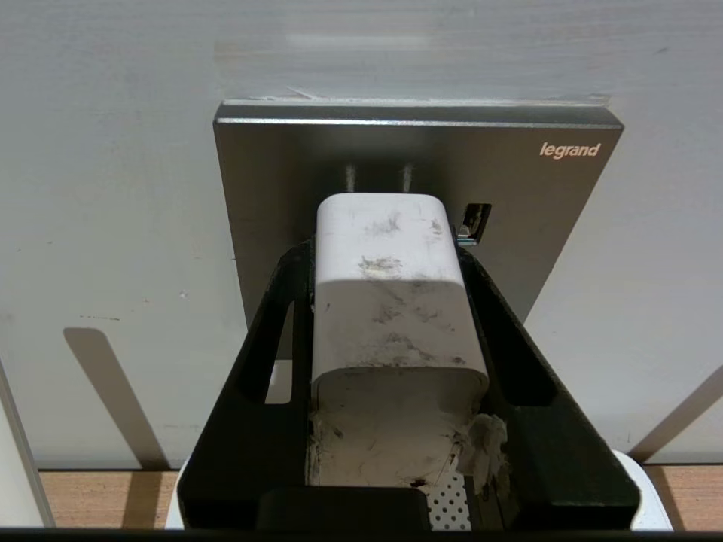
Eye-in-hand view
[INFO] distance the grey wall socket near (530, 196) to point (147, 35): 9 cm.
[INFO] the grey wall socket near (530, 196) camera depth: 12 cm.
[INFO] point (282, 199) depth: 12 cm.
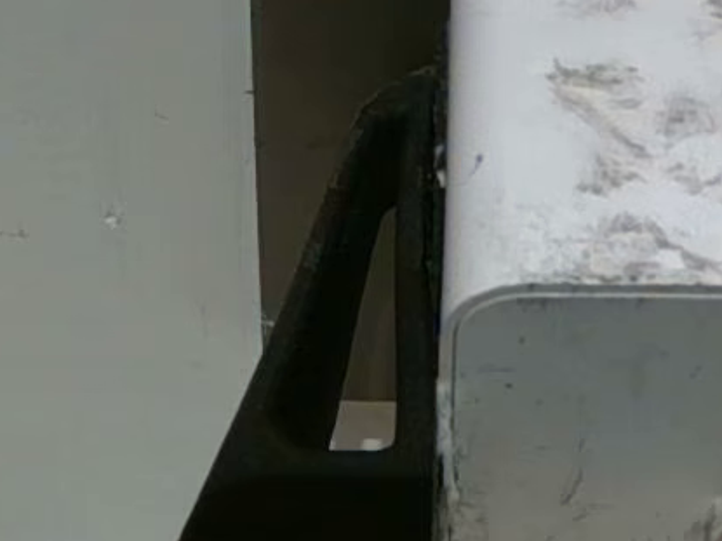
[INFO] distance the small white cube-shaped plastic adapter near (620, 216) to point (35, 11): 9 cm.
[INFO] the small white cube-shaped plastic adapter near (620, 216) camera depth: 9 cm.
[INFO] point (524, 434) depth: 10 cm.
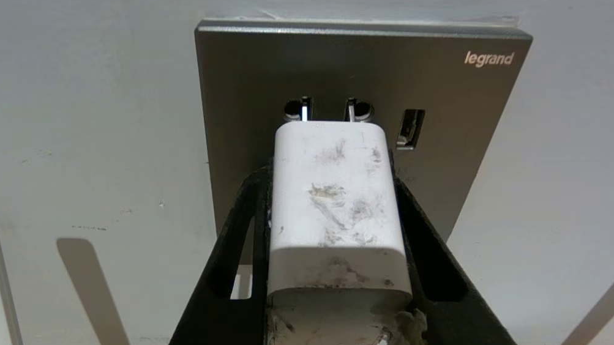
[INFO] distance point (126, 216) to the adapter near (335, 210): 10 cm.
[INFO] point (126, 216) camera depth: 15 cm.
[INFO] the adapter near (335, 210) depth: 10 cm.
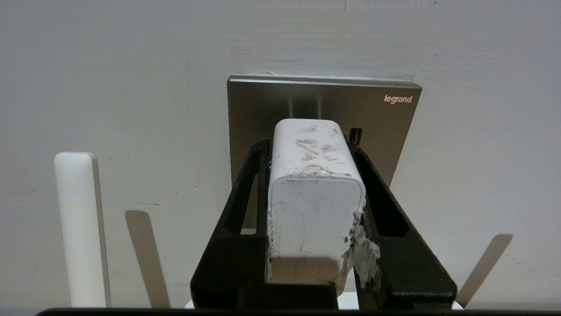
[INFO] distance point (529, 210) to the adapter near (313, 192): 19 cm.
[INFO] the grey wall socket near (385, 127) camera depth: 14 cm.
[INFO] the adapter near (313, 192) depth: 9 cm.
